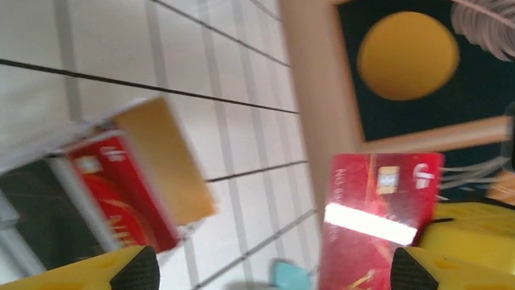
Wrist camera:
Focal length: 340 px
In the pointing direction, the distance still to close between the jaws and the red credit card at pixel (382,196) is 3.8 centimeters.
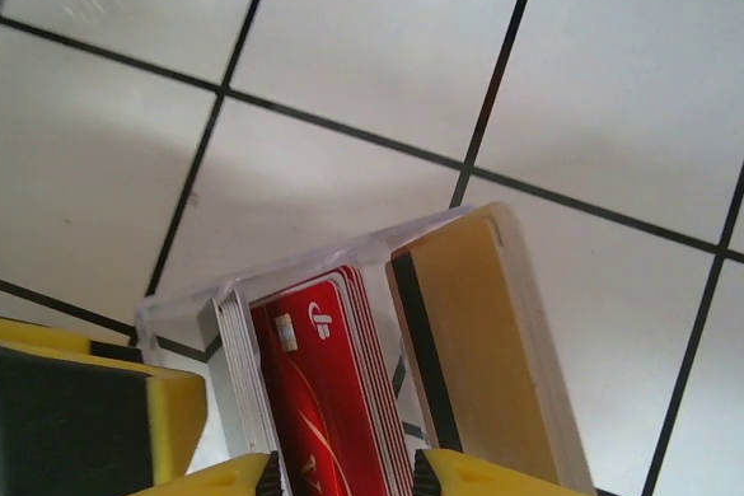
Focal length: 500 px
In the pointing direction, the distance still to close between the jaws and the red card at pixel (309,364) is 4.5 centimeters.
